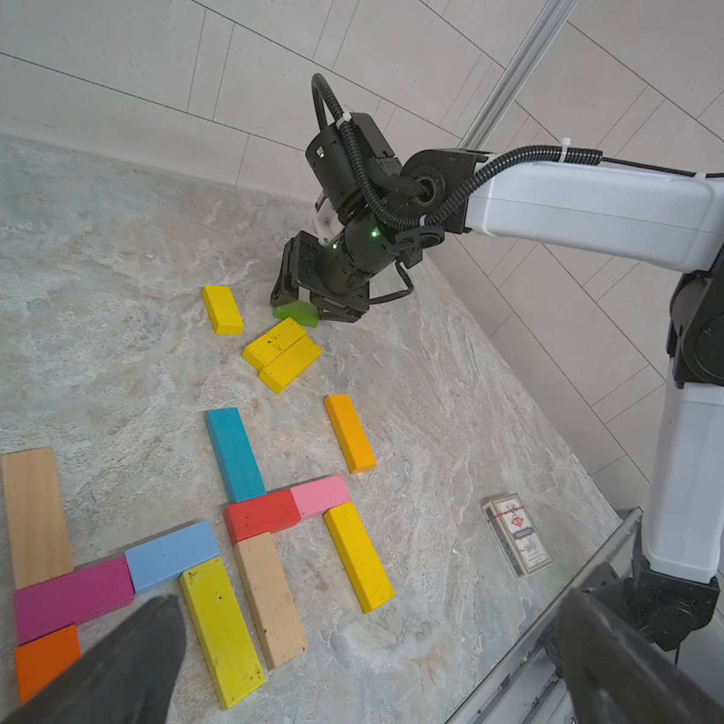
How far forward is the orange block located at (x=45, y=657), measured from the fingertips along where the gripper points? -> About 7.8 centimeters
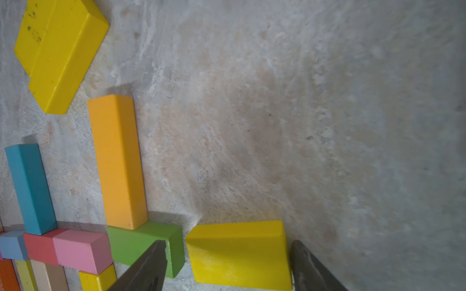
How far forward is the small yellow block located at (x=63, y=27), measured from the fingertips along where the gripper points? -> About 7.9 centimeters
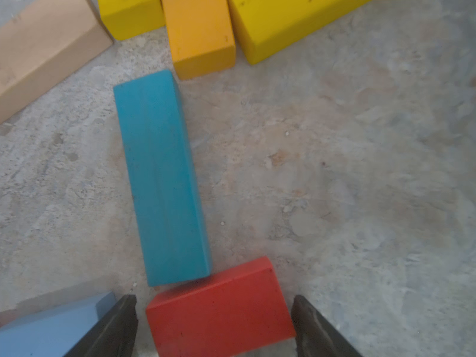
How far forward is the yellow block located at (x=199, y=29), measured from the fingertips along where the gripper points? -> About 4.7 centimeters
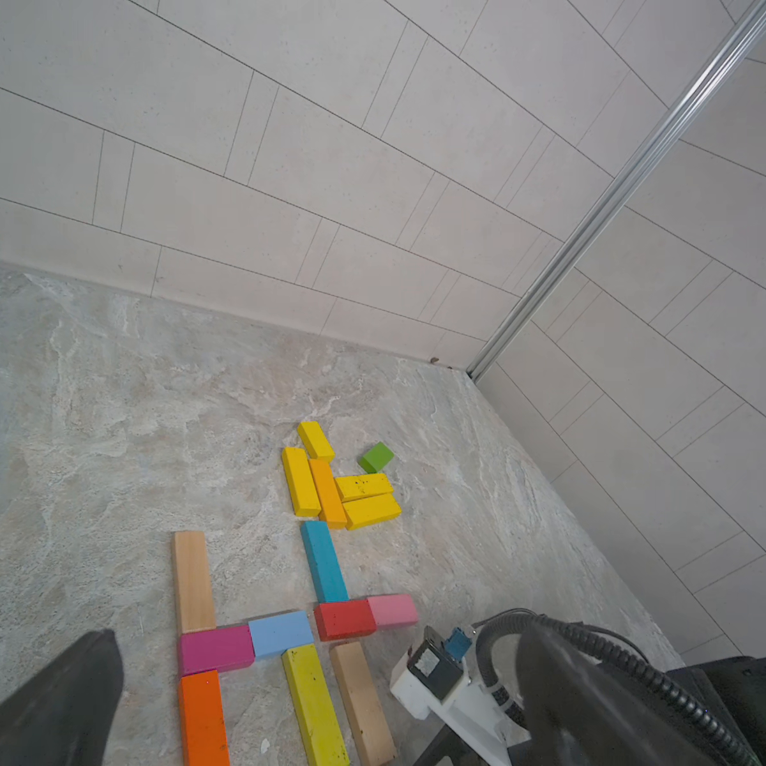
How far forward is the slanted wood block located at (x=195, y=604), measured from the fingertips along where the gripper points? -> About 19.0 centimeters
